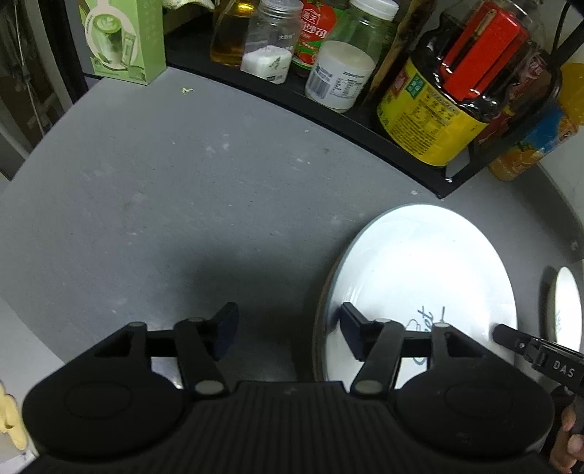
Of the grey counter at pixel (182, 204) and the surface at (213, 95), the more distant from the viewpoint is the surface at (213, 95).
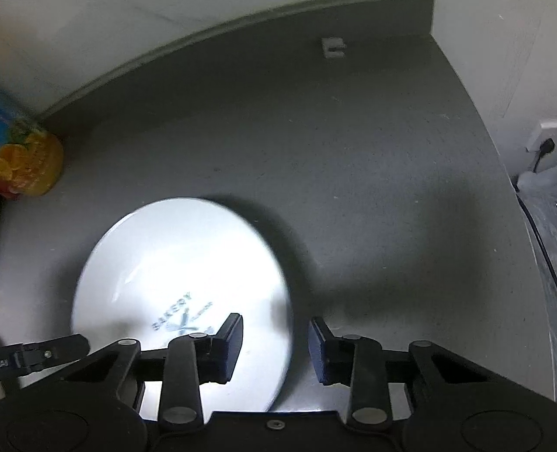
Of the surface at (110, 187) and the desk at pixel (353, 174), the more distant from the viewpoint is the surface at (110, 187).
